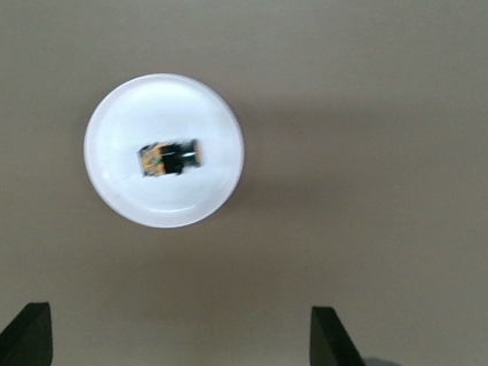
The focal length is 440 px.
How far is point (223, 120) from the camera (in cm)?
51.4
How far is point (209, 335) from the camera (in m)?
0.595
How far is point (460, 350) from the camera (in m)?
0.581
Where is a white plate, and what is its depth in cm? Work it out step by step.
Position in the image: (151, 109)
Opposite edges: (85, 150), (242, 150)
Apparent size = 242 - 85 = 157 px
Physical size ≈ 18.6 cm
Depth = focal length * physical size / apparent size = 440 * 18.6 / 157 = 52.1 cm
